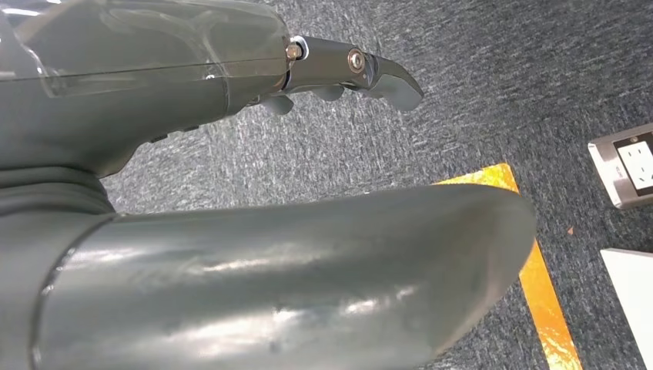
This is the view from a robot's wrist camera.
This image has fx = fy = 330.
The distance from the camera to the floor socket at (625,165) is 52 cm.
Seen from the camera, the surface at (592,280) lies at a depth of 52 cm.
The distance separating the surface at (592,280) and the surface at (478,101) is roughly 35 cm.
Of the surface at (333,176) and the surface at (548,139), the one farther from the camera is the surface at (333,176).
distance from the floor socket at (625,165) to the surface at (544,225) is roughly 15 cm
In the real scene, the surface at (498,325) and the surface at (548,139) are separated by 33 cm, point to point.
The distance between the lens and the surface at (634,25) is 55 cm.
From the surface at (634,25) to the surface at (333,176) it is 58 cm.
